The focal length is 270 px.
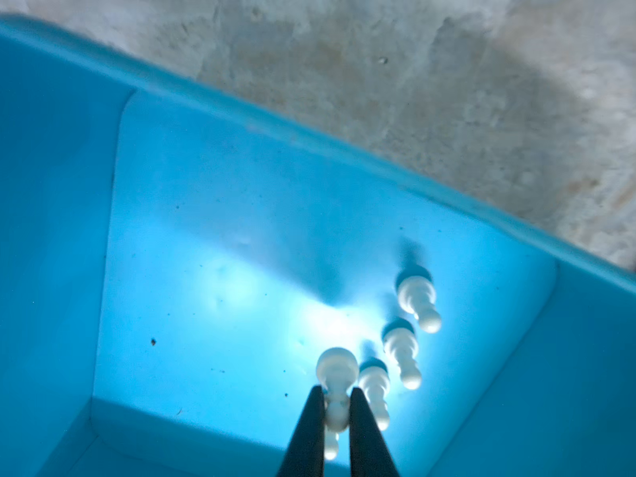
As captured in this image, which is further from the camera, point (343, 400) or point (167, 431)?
point (167, 431)

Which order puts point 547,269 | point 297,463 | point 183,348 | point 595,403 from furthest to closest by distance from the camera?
point 183,348
point 547,269
point 595,403
point 297,463

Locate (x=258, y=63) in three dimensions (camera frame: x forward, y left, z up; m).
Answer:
(0.095, 0.020, 0.056)

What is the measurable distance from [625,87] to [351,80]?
0.097 meters

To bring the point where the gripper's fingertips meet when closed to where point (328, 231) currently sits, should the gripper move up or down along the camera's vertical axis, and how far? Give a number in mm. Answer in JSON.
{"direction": "up", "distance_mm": 56}

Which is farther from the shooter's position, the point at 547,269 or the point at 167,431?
the point at 167,431

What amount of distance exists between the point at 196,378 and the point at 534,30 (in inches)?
7.51

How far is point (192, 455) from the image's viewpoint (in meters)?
0.151

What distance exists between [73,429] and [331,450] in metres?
0.126

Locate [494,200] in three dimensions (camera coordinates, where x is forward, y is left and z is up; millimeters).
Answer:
(103, -71, 14)

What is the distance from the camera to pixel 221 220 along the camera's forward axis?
11.0 centimetres

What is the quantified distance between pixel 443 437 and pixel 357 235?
0.385ft

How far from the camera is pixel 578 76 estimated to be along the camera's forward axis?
0.089 meters

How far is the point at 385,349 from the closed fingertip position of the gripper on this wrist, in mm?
37

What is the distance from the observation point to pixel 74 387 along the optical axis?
0.410 ft

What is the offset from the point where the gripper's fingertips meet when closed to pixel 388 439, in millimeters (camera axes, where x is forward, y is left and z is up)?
(47, -33, -48)

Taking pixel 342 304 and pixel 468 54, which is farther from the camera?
pixel 342 304

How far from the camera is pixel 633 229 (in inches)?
4.04

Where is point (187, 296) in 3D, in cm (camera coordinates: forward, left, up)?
(12.1, 5.7, -2.4)

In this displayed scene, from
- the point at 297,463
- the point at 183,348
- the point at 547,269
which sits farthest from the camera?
the point at 183,348

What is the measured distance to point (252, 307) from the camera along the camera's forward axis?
4.76 inches

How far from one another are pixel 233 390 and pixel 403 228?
0.111 metres

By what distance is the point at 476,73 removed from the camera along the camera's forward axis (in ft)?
0.300

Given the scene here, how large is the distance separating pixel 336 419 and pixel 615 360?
3.61 inches

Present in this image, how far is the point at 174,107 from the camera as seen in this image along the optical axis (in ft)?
0.322

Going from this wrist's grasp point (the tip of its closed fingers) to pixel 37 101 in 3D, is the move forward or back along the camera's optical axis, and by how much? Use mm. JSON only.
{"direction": "back", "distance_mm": 23}

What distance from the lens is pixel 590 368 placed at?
0.086 meters
